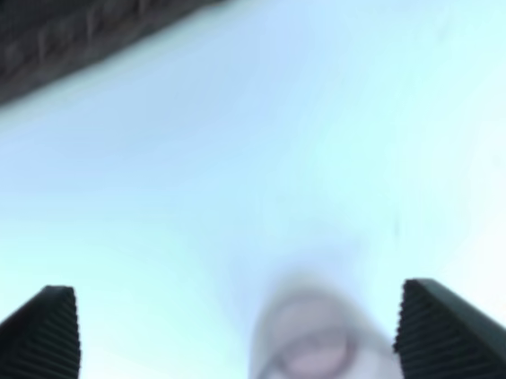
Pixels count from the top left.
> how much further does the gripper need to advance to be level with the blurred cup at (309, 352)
In the pointing direction, the distance still to close between the jaws and the blurred cup at (309, 352) is 0.121 m.
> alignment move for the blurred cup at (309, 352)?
To center the blurred cup at (309, 352) on the tool axis, the gripper moves 0.042 m to the right and 0.124 m down.
